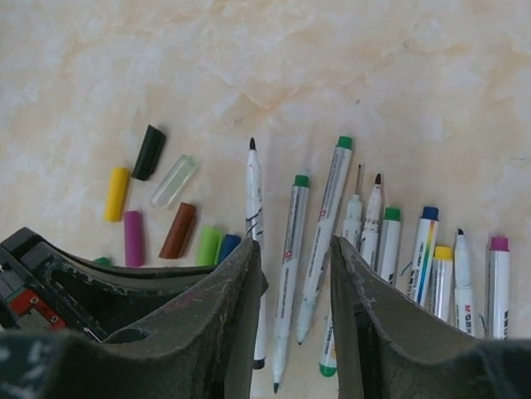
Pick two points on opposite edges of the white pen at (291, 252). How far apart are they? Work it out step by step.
True span ≈ 13.2 cm
Endpoints: (274, 384), (302, 174)
Span in the image = √((302 - 274)² + (384 - 174)²) = 212 px
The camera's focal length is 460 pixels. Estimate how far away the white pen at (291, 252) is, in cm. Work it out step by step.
Depth = focal length × true span / span in the image = 460 × 13.2 / 212 = 28.6 cm
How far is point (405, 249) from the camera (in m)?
0.270
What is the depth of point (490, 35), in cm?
27.3
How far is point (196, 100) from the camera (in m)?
0.342
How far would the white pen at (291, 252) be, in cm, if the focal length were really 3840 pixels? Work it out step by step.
Depth = focal length × true span / span in the image = 3840 × 13.2 / 212 = 239.1 cm
